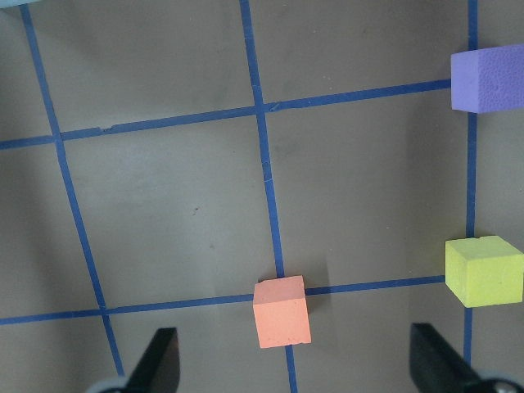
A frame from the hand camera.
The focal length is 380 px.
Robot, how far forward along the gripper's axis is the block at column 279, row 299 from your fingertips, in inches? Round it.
Roughly 11 inches.
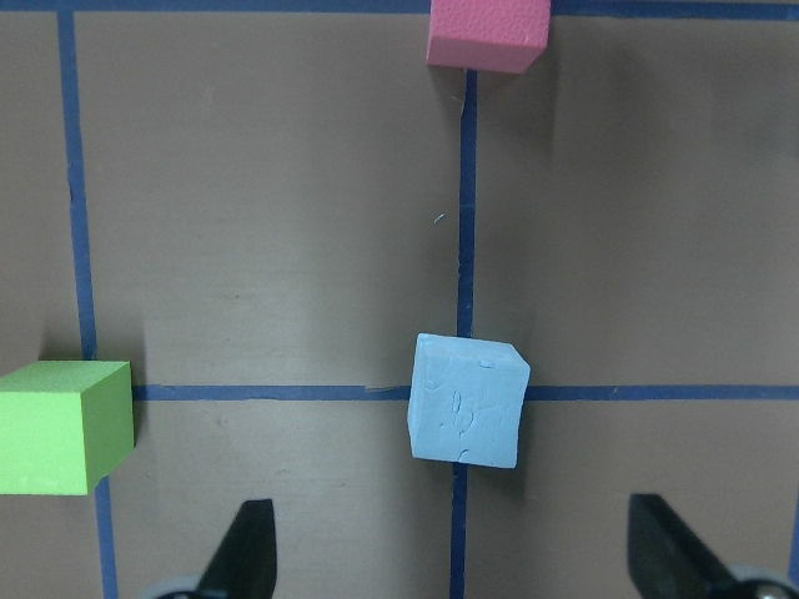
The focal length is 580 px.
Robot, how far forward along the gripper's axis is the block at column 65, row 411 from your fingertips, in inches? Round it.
Roughly 6 inches.
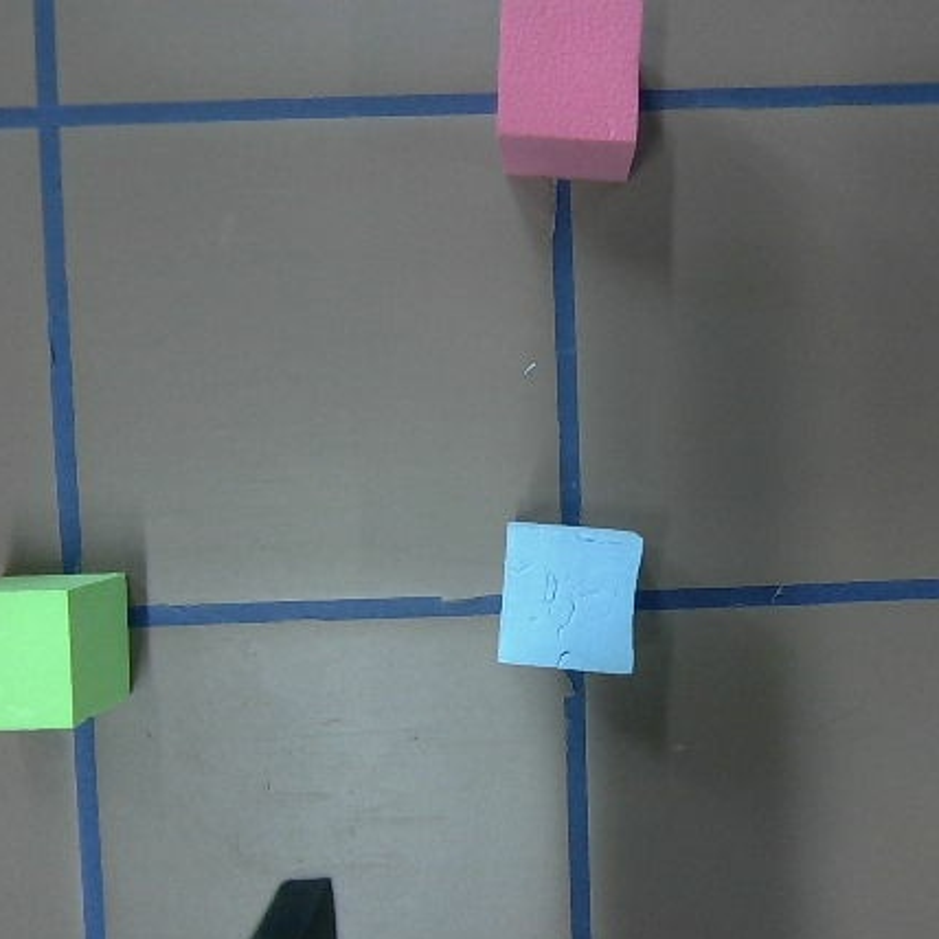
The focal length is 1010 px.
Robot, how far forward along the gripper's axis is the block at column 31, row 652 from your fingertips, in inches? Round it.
Roughly 11 inches.
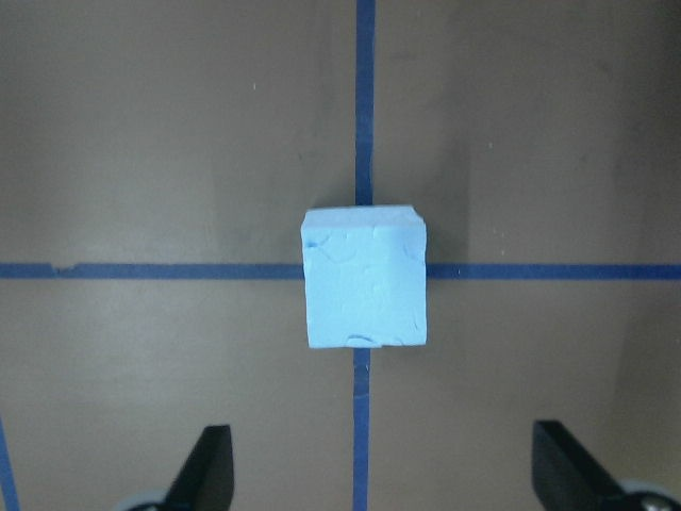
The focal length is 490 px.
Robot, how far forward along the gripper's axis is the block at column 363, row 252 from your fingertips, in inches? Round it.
Roughly 3 inches.
